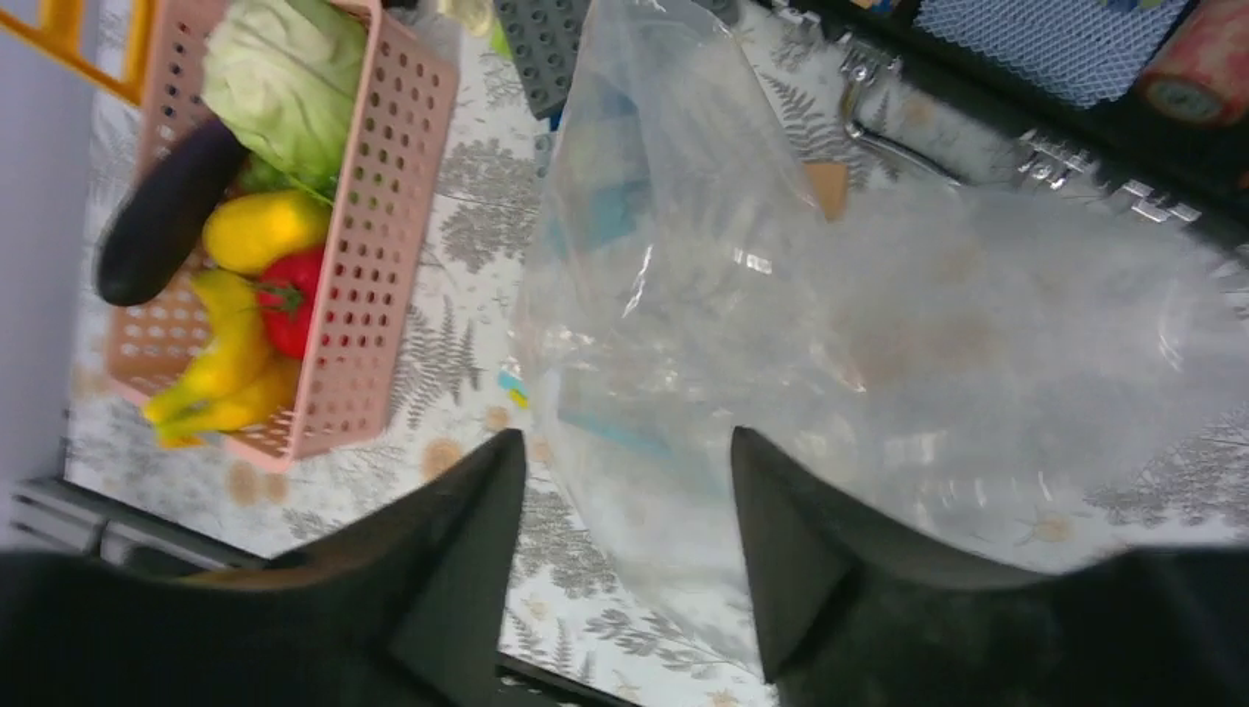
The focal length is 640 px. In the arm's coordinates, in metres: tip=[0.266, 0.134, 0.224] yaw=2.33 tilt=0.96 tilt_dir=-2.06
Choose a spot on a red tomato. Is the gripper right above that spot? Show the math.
Red tomato: at (292, 276)
Going straight down, the gripper lands at: (797, 397)
Offset right in the image ≈ -0.308 m
Offset up in the image ≈ 0.078 m
Image right, in the arm's axes = (cos(yaw), sin(yaw)) = (cos(2.33), sin(2.33)) = (-0.688, 0.725)
Image up, in the arm's axes = (-sin(yaw), cos(yaw)) = (-0.725, -0.688)
Move = offset right × image right + offset up × image up = -0.308 × (-0.688, 0.725) + 0.078 × (-0.725, -0.688) = (0.155, -0.277) m
Target = tip + move = (0.266, 0.134) + (0.155, -0.277) = (0.421, -0.143) m
Length of the move = √(0.155² + (-0.277)²) = 0.317 m
Lined up (within 0.02 m)? 0.317 ≥ 0.02, so no
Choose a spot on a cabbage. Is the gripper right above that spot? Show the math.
Cabbage: at (283, 58)
Going straight down, the gripper lands at: (797, 397)
Offset right in the image ≈ -0.240 m
Offset up in the image ≈ 0.183 m
Image right, in the arm's axes = (cos(yaw), sin(yaw)) = (cos(2.33), sin(2.33)) = (-0.688, 0.725)
Image up, in the arm's axes = (-sin(yaw), cos(yaw)) = (-0.725, -0.688)
Move = offset right × image right + offset up × image up = -0.240 × (-0.688, 0.725) + 0.183 × (-0.725, -0.688) = (0.032, -0.300) m
Target = tip + move = (0.266, 0.134) + (0.032, -0.300) = (0.298, -0.166) m
Length of the move = √(0.032² + (-0.300)²) = 0.302 m
Lined up (within 0.02 m)? 0.302 ≥ 0.02, so no
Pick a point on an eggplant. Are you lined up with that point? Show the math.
Eggplant: at (176, 198)
Going straight down, the gripper lands at: (797, 397)
Offset right in the image ≈ -0.402 m
Offset up in the image ≈ 0.137 m
Image right, in the arm's axes = (cos(yaw), sin(yaw)) = (cos(2.33), sin(2.33)) = (-0.688, 0.725)
Image up, in the arm's axes = (-sin(yaw), cos(yaw)) = (-0.725, -0.688)
Move = offset right × image right + offset up × image up = -0.402 × (-0.688, 0.725) + 0.137 × (-0.725, -0.688) = (0.177, -0.386) m
Target = tip + move = (0.266, 0.134) + (0.177, -0.386) = (0.443, -0.252) m
Length of the move = √(0.177² + (-0.386)²) = 0.425 m
Lined up (within 0.02 m)? 0.425 ≥ 0.02, so no
